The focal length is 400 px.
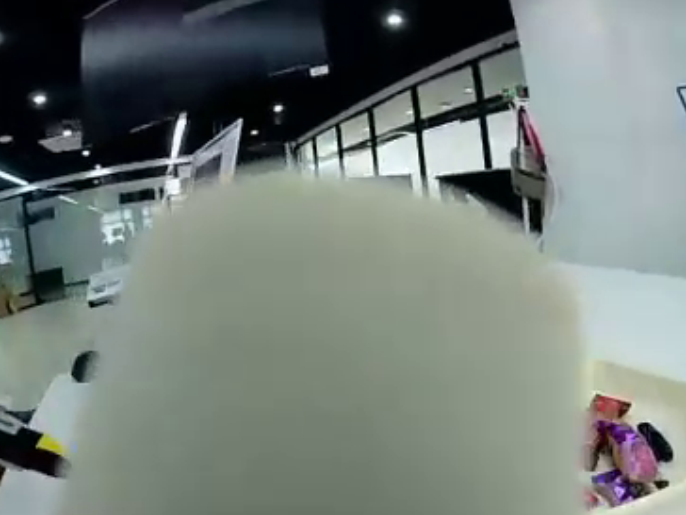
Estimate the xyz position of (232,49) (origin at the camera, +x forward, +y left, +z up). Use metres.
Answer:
(0.626, 0.199, 0.375)

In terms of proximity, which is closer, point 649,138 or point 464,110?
point 649,138

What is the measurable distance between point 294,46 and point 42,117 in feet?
14.87

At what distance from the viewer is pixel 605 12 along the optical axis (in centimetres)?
174.3

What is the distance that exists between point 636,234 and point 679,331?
209.9 cm

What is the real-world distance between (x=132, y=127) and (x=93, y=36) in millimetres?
294

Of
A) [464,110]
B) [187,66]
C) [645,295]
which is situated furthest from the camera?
[464,110]

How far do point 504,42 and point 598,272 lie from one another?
313.3cm

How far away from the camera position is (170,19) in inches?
25.17

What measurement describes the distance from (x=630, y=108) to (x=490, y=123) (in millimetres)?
1625

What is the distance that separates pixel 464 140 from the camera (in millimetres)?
3697

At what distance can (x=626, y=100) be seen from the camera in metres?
1.84

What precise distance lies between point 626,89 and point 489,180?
1.27m

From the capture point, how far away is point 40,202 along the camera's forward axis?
4102mm

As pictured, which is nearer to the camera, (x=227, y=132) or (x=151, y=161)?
(x=227, y=132)

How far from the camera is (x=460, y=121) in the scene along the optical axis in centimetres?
370.0

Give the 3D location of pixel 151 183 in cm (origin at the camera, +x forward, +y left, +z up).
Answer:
(492.2, 261.0, 103.2)

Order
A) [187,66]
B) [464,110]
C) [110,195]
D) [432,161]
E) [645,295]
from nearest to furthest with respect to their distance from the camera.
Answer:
[645,295]
[187,66]
[464,110]
[432,161]
[110,195]

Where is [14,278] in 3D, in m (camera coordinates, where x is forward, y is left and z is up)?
(3.946, 4.393, -0.185)

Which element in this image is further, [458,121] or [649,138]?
[458,121]

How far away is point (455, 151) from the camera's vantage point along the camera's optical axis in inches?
150.58

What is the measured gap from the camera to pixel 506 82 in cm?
314.8

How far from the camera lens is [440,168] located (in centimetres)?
402.3
